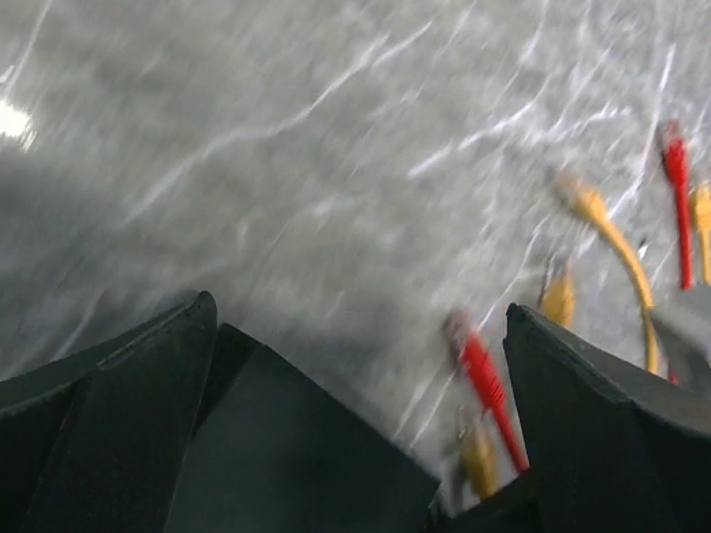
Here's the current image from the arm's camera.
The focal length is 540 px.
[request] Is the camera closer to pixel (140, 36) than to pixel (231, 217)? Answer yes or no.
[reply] Yes
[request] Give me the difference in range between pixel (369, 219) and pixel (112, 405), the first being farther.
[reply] 98 mm
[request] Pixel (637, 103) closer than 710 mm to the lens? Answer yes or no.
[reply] Yes
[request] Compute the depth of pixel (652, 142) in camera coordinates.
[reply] 309 mm
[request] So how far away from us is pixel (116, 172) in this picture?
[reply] 142 mm
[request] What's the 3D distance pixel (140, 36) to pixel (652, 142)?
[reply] 290 mm
